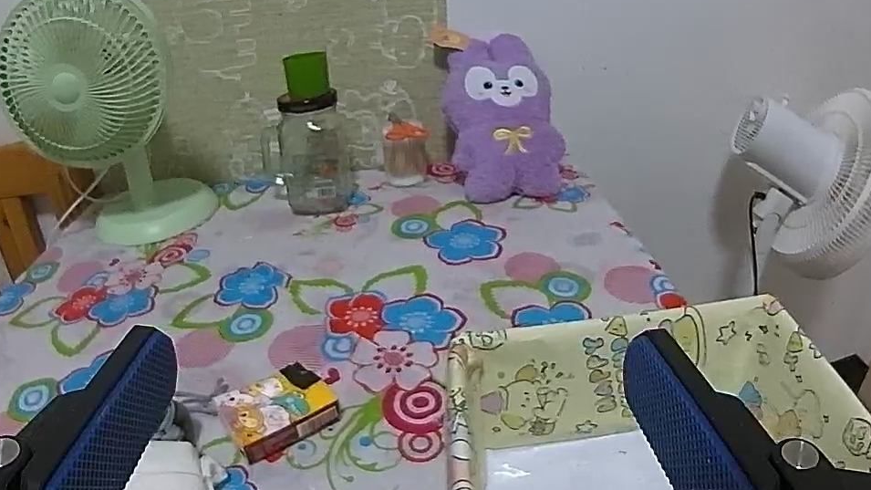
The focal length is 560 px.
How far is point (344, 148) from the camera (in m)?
0.67
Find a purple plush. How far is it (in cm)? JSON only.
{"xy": [495, 96], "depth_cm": 66.6}
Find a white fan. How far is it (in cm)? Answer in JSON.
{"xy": [835, 165], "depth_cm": 60.4}
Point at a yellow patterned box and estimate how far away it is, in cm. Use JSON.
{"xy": [283, 409], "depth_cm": 33.7}
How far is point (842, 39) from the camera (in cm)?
74.0
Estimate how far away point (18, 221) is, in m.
0.78
